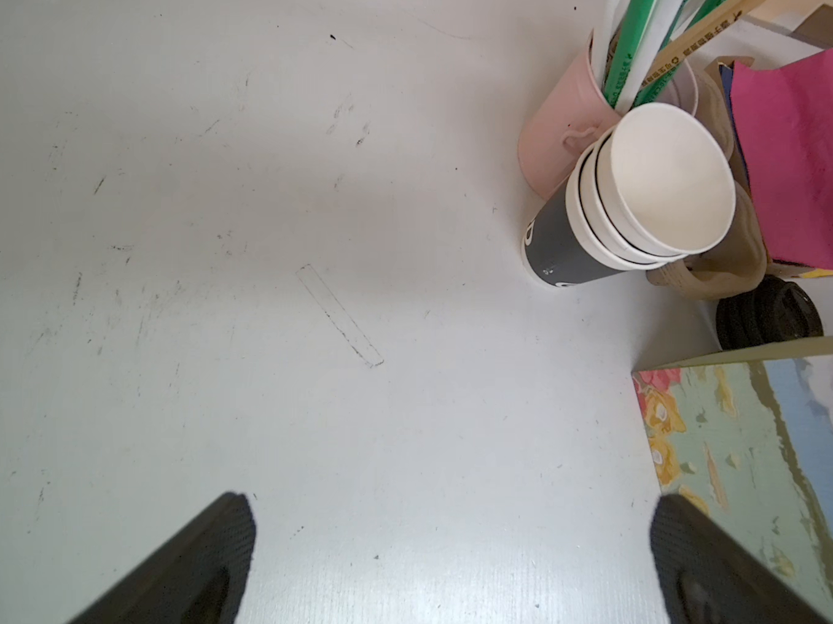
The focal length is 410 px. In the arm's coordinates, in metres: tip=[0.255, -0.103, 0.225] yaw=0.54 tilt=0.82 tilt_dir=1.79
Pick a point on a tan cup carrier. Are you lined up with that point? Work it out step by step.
Tan cup carrier: at (719, 270)
Where the gripper would land if lowered vertically: (357, 453)
Offset right in the image ≈ 0.303 m
Offset up in the image ≈ 0.139 m
Image right, in the arm's axes = (cos(yaw), sin(yaw)) = (cos(0.54), sin(0.54)) = (0.858, 0.514)
Image up, in the arm's axes = (-sin(yaw), cos(yaw)) = (-0.514, 0.858)
Move = offset right × image right + offset up × image up = 0.303 × (0.858, 0.514) + 0.139 × (-0.514, 0.858) = (0.189, 0.275) m
New position = tip + move = (0.255, -0.103) + (0.189, 0.275) = (0.444, 0.172) m
Length of the move = √(0.189² + 0.275²) = 0.334 m
Lined up (within 0.02 m)? 0.334 ≥ 0.02, so no
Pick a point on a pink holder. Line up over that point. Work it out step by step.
Pink holder: at (559, 133)
Where the gripper would land if lowered vertically: (357, 453)
Offset right in the image ≈ 0.132 m
Offset up in the image ≈ 0.220 m
Image right, in the arm's axes = (cos(yaw), sin(yaw)) = (cos(0.54), sin(0.54)) = (0.858, 0.514)
Image up, in the arm's axes = (-sin(yaw), cos(yaw)) = (-0.514, 0.858)
Move = offset right × image right + offset up × image up = 0.132 × (0.858, 0.514) + 0.220 × (-0.514, 0.858) = (0.000, 0.257) m
New position = tip + move = (0.255, -0.103) + (0.000, 0.257) = (0.255, 0.154) m
Length of the move = √(0.000² + 0.257²) = 0.257 m
Lined up before moving (within 0.02 m)? 0.257 ≥ 0.02, so no
